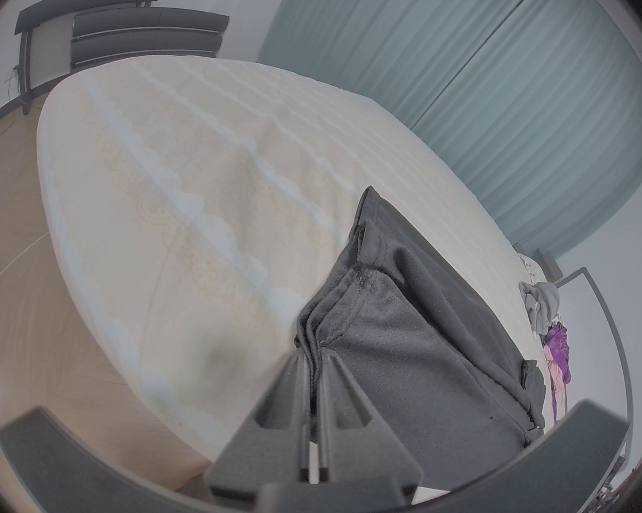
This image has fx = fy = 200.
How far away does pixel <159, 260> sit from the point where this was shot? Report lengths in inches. ~3.2in
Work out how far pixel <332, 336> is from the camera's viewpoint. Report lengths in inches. ~4.1in
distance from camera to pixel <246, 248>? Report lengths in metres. ~0.111m
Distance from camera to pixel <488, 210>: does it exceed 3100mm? no
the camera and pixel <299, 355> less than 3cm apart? no
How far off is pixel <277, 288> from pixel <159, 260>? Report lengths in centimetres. ~6.5cm
